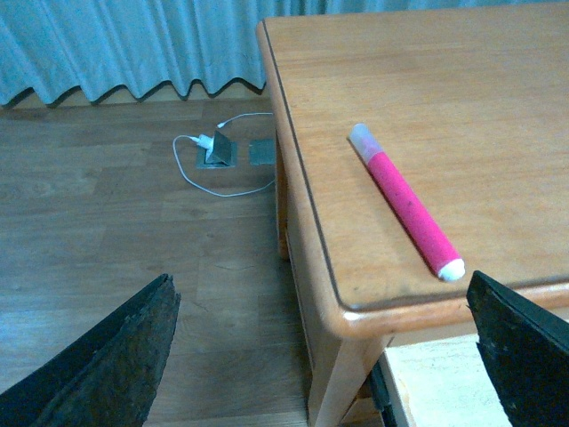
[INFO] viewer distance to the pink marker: 7.5in
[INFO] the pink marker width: 0.6in
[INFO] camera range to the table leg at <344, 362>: 10.6in
